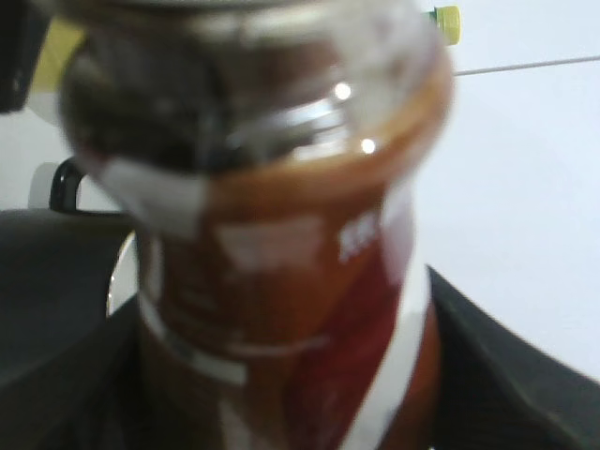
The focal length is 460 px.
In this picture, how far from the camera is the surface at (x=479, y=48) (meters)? 0.321 meters
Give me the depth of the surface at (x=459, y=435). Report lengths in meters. 0.086 meters
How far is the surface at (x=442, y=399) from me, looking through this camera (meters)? 0.092 meters
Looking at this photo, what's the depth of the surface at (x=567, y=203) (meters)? 0.304 meters
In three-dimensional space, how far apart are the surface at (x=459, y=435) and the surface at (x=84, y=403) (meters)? 0.065 meters
